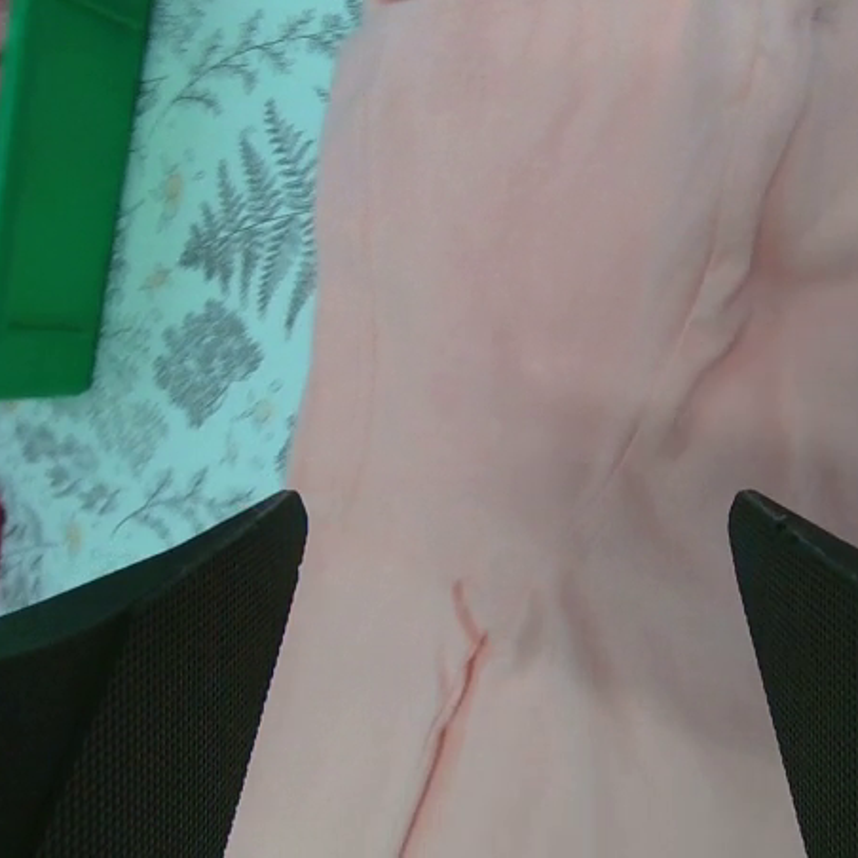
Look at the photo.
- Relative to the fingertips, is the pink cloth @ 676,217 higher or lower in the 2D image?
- In the 2D image, the pink cloth @ 676,217 appears higher than the fingertips.
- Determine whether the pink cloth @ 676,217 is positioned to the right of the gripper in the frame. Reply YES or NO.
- YES
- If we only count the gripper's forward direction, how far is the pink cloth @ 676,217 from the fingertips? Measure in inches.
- 4.3 inches in the pointing direction.
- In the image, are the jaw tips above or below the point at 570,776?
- The jaw tips appear above the point at 570,776 in the image.
